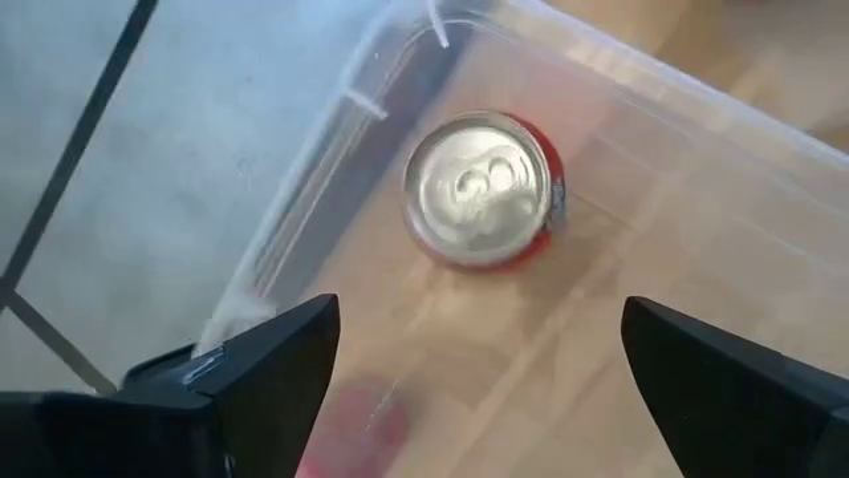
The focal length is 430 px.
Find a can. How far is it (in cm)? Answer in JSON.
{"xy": [484, 186], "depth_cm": 15.5}
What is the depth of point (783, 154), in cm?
24.1
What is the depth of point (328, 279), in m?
0.307
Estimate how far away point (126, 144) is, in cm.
134.1
